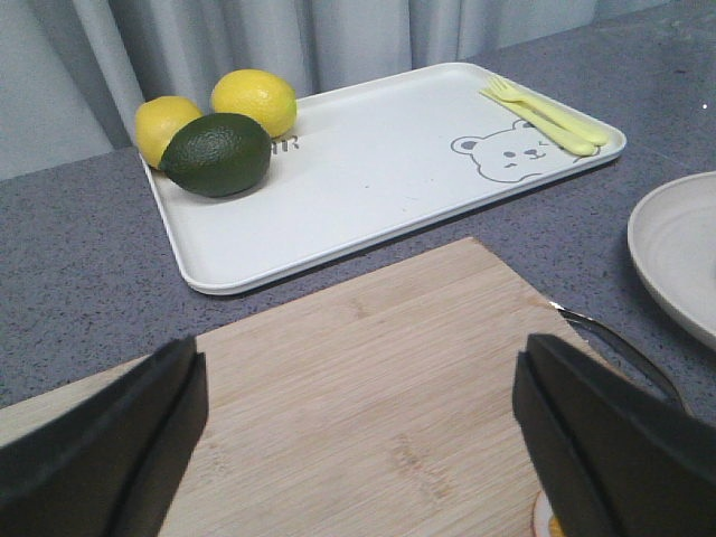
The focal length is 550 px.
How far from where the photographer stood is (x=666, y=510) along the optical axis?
0.227ft

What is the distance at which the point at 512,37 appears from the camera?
2.438ft

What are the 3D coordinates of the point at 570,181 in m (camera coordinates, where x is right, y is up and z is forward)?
(0.169, 0.050, 0.442)

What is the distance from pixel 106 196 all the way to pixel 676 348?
444 mm

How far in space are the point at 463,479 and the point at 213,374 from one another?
0.448ft

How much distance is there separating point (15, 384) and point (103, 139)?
307 mm

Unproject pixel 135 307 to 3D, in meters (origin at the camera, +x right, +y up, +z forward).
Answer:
(-0.146, -0.041, 0.361)

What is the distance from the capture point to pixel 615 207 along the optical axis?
40.9 centimetres

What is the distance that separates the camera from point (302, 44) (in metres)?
0.606

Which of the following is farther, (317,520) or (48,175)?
(48,175)

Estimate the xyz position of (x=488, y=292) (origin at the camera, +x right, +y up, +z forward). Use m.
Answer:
(0.076, -0.029, 0.321)

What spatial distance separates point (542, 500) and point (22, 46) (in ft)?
1.709

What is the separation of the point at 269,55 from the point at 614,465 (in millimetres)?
577

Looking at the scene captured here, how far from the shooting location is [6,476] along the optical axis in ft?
0.209

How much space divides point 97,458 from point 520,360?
7.8cm

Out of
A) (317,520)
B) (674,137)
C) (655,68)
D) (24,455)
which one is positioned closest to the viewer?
(24,455)

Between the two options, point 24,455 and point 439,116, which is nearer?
point 24,455

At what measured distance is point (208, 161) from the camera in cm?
41.9

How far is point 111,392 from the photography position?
0.084 m

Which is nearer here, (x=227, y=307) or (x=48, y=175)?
(x=227, y=307)

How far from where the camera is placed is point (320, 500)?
229 millimetres

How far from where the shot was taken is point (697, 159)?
454mm

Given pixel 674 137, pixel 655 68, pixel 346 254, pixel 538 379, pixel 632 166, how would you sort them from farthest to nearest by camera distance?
1. pixel 655 68
2. pixel 674 137
3. pixel 632 166
4. pixel 346 254
5. pixel 538 379
